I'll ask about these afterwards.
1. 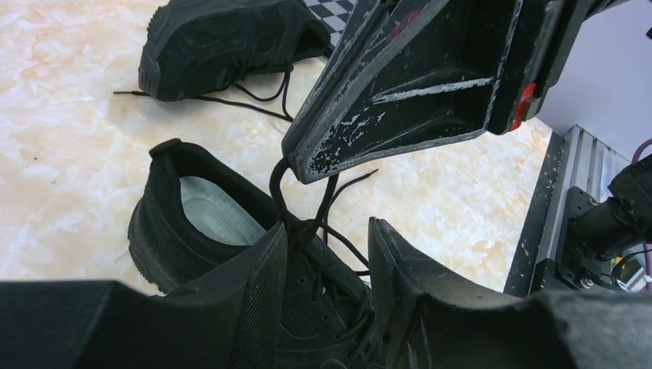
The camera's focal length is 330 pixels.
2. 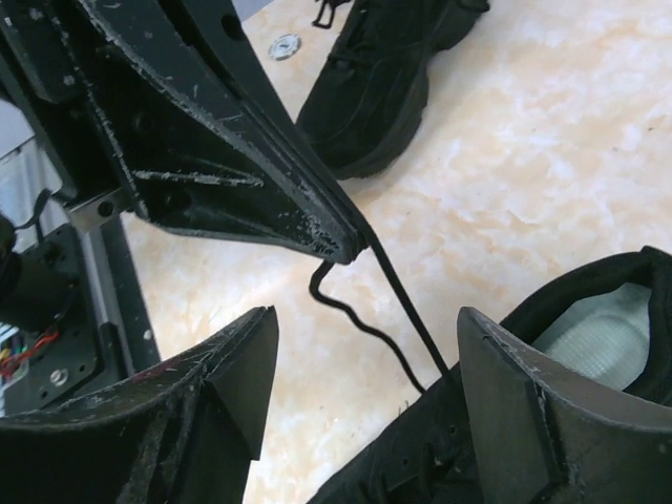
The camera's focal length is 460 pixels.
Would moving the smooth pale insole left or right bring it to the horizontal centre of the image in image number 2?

Left.

